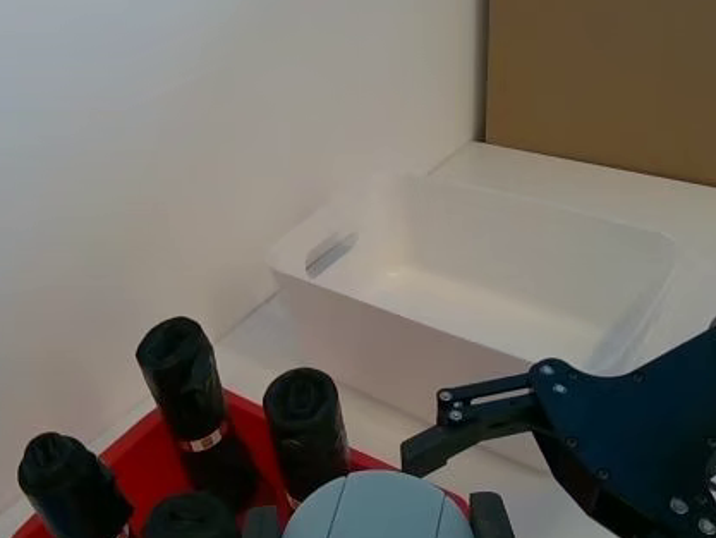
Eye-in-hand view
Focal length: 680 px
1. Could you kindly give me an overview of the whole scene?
An empty white bin with a handle cutout sits on a white surface beside a pale wall, with a brown panel in the background. In front of it is a red container holding several black rolls. Dark robotic parts and a rounded light blue-grey object are at the bottom of the view.
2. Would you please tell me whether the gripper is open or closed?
The gripper looks open, with its dark fingertips apart.
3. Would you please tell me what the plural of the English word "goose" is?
The plural of "goose" is "geese".
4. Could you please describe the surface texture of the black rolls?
The black rolls look wrinkled and slightly shiny, like rolled-up thin plastic.
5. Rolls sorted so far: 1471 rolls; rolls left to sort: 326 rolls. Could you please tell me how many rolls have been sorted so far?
So far, 1471 rolls have been sorted.
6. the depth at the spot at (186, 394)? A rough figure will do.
around 406 millimetres
